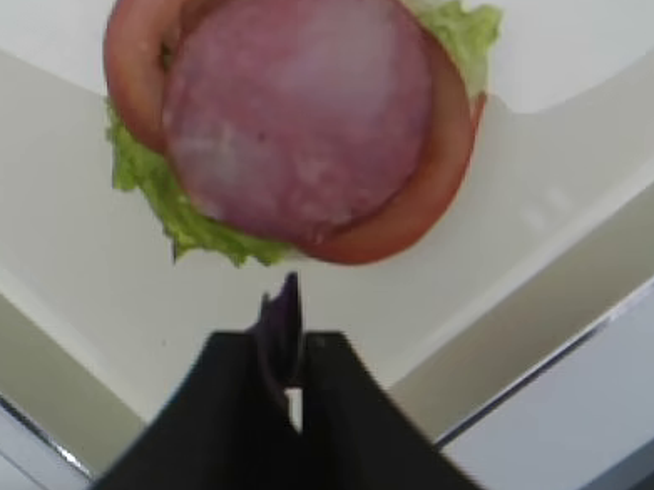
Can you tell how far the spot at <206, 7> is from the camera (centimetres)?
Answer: 17.8 cm
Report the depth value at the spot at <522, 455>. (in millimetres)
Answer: 265 mm
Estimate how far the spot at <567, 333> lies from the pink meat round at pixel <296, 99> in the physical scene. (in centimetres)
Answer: 9.9 cm
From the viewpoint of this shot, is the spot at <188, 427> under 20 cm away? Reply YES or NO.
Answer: YES
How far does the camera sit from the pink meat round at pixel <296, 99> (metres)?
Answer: 0.180 m
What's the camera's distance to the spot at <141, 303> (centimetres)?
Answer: 23.9 cm
